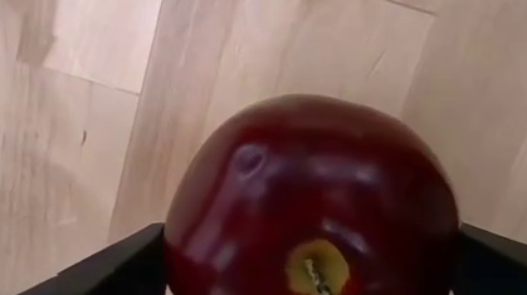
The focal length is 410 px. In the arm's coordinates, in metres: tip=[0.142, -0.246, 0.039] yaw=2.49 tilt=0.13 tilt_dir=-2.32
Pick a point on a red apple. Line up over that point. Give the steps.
Red apple: at (310, 237)
Going straight down, the gripper lands at: (302, 243)
Error right in the picture ~ -0.001 m
Error up in the picture ~ 0.013 m
Picture right, in the arm's axes = (cos(yaw), sin(yaw)) = (cos(2.49), sin(2.49)) = (-0.795, 0.606)
Picture up, in the arm's axes = (-sin(yaw), cos(yaw)) = (-0.606, -0.795)
Move = error right * picture right + error up * picture up = -0.001 * (-0.795, 0.606) + 0.013 * (-0.606, -0.795) = (-0.007, -0.011) m
New position = tip + move = (0.142, -0.246) + (-0.007, -0.011) = (0.135, -0.257) m
Length of the move = sqrt((-0.007)**2 + (-0.011)**2) = 0.013 m
Lined up before the move (within 0.02 m)? 0.013 < 0.02, so yes
